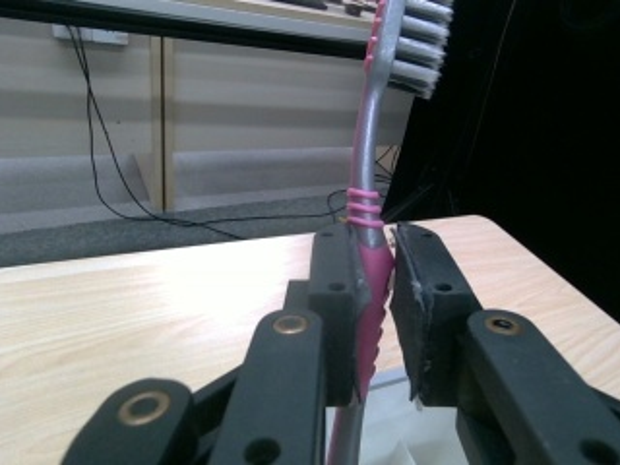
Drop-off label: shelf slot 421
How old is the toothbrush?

Can't tell from the photo.

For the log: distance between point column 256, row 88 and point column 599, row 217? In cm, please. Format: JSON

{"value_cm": 111}

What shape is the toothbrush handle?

It is long and thin with a slight curve.

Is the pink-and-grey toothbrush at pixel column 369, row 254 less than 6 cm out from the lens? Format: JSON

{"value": false}

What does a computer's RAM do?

It temporarily holds the data and programs the computer is using.

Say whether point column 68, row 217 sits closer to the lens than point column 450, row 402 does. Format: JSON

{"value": false}

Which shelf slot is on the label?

The label says shelf slot 421.

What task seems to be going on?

A gripper seems to be picking up or holding a toothbrush above a table.

